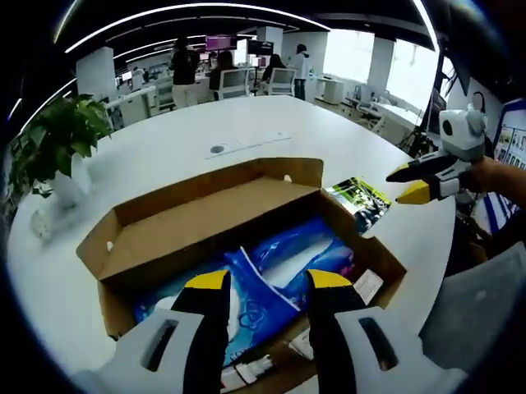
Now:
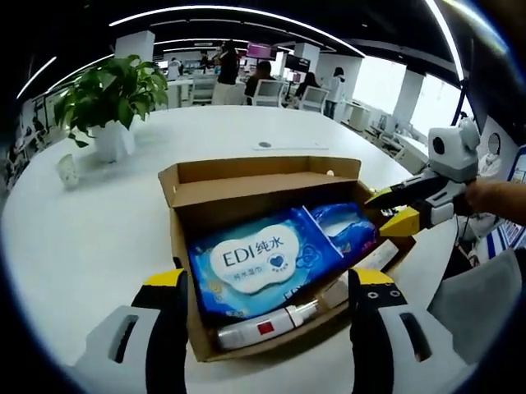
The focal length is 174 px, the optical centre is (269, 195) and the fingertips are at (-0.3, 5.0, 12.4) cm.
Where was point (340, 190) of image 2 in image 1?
[298, 206]
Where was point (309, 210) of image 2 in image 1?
[250, 251]
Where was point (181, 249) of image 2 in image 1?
[116, 323]
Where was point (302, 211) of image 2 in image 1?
[239, 256]
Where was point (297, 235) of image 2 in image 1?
[236, 286]
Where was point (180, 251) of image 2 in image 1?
[114, 327]
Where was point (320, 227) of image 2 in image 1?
[262, 277]
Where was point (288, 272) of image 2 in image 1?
[231, 333]
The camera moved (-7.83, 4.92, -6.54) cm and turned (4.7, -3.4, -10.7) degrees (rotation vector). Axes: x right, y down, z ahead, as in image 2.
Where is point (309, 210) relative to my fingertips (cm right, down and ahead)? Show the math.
In image 1: (250, 251)
Lens distortion: small
Without the rotation = (250, 251) rotated by (-4.7, 3.4, 10.7) degrees = (248, 263)
Shift in x = 248 - 309 = -61 px
Pixels from centre = 248 - 269 = -21 px
Depth = (focal length · move right - pixels from centre · move ahead) / shift = (174 · (-7.83) - (-21) · (-6.54)) / (-61) = (-1362.42 - 137.34) / (-61) = -1499.76 / (-61) = 24.6 cm
Right of the camera = (x - centre x) · depth / focal length = (309 - 269) · 24.6 / 174 = 5.7 cm
Down from the camera = (y - centre y) · depth / focal length = (210 - 195) · 24.6 / 174 = 2.1 cm
From the fingertips = (right, down, depth) - fingertips = (5.7, 2.1, 24.6) - (-0.3, 5.0, 12.4) = (6.0, -2.9, 12.2) cm
Between the fingers? no
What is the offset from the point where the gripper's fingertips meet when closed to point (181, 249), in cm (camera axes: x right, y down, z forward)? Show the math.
In image 1: (116, 323)
Lens distortion: too large to triangulate
Depth by eye ≈ 14.7 cm
Right of the camera ≈ -8.5 cm
Down from the camera ≈ 5.1 cm
From the fingertips = (right, down, depth) - fingertips = (-8.5, 5.1, 14.7) - (-0.3, 5.0, 12.4) = (-8.2, 0.1, 2.3) cm
Between the fingers? no
